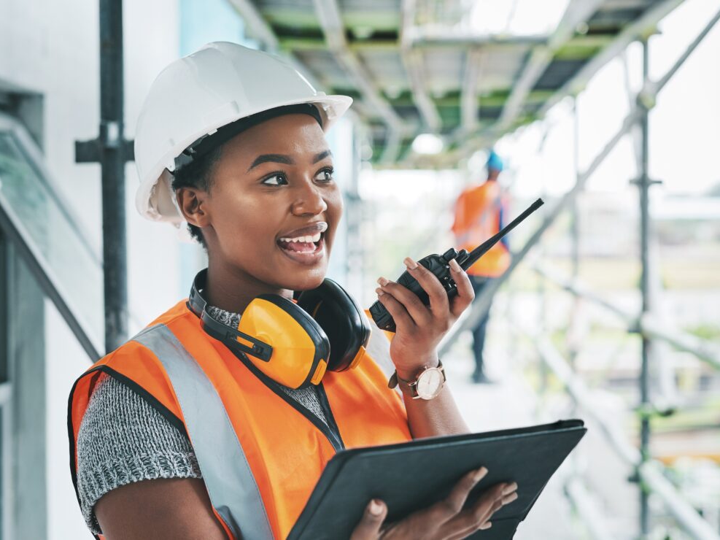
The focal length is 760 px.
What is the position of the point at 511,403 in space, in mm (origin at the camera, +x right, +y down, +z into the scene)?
(1236, 1090, 6167)

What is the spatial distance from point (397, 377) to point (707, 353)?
1707mm

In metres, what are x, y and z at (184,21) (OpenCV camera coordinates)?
(-0.86, -1.21, 3.70)

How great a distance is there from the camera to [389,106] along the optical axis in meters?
6.22

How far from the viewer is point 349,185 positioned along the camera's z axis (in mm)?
10539

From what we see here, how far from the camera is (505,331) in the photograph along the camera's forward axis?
8.87 meters

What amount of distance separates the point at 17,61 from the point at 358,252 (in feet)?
27.5

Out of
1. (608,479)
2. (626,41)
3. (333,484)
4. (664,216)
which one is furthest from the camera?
(664,216)

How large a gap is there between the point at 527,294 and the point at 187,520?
2549cm

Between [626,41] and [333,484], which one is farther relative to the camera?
[626,41]

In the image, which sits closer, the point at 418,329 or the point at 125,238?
the point at 418,329

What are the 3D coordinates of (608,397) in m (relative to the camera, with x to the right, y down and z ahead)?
(3.83, 1.97, 11.69)

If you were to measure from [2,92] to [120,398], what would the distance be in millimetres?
1297

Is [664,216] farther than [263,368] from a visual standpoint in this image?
Yes

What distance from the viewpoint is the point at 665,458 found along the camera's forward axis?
22.6m

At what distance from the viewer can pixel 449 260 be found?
1.23m

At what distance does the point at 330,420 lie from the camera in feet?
4.10

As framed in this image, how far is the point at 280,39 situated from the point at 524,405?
3786 mm

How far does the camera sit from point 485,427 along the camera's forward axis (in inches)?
208

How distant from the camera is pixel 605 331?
29.9 metres

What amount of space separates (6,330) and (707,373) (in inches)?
1296

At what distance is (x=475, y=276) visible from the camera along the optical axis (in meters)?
6.13

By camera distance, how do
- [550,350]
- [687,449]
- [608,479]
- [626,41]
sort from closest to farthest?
[626,41], [550,350], [608,479], [687,449]
